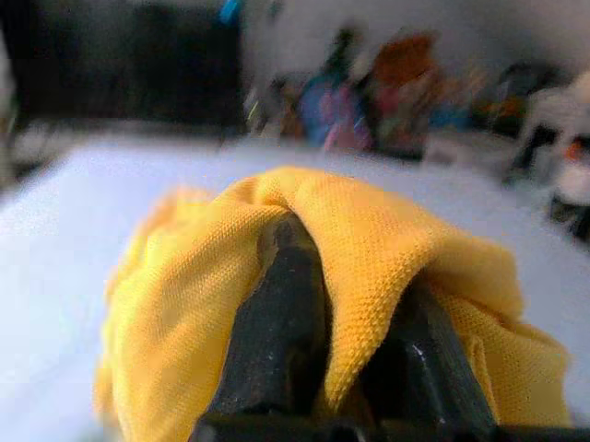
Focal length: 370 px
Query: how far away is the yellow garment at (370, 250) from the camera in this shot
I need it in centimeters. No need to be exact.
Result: 6 cm
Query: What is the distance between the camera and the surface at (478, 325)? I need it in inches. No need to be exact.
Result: 3 in
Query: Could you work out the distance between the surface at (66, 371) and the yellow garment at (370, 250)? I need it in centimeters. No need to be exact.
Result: 30 cm
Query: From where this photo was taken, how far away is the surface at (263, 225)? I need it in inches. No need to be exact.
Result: 4 in
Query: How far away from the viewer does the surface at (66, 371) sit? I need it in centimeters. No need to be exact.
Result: 27 cm
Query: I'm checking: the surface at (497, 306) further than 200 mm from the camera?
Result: No
